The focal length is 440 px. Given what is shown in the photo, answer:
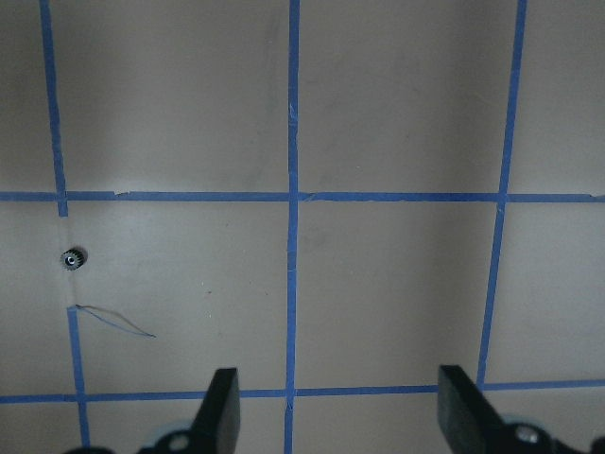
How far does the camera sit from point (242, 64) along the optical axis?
449 mm

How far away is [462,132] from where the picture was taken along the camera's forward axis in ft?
1.58

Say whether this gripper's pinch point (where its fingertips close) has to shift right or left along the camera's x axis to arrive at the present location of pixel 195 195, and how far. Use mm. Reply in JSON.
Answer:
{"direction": "left", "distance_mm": 130}

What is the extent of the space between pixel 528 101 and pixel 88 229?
1.633 feet

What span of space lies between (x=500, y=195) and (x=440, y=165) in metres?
0.08

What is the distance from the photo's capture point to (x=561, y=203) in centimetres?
50.7

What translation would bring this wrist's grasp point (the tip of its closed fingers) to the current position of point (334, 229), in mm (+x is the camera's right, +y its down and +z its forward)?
(22, -55, 334)

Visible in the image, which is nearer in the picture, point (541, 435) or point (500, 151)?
point (541, 435)

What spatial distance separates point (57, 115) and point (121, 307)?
215mm

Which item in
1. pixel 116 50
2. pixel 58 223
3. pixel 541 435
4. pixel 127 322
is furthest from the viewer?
pixel 127 322

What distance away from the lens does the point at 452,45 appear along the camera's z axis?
46.0 cm

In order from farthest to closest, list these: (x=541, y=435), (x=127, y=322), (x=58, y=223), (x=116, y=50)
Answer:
(x=127, y=322) → (x=58, y=223) → (x=116, y=50) → (x=541, y=435)

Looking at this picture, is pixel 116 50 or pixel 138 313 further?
pixel 138 313

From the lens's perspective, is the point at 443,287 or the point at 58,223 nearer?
the point at 58,223

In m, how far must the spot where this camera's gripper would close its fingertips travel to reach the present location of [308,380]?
0.39

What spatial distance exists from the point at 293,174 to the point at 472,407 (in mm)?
376

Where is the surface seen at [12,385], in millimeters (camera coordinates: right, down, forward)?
(-339, 184, 507)

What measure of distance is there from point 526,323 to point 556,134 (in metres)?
0.23

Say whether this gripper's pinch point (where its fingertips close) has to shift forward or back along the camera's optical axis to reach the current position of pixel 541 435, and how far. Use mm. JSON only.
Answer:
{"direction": "back", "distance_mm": 54}

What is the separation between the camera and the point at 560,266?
0.52 meters

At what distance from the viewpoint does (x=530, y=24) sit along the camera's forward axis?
0.46 m

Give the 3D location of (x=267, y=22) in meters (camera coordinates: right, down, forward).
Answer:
(-0.037, -0.206, 0.442)

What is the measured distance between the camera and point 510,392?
55.7cm

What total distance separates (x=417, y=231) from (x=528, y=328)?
194 millimetres

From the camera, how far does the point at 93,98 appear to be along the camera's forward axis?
446mm

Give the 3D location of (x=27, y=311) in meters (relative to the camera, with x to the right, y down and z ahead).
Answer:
(-0.309, 0.094, 0.489)

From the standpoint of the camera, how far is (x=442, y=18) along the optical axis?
453mm
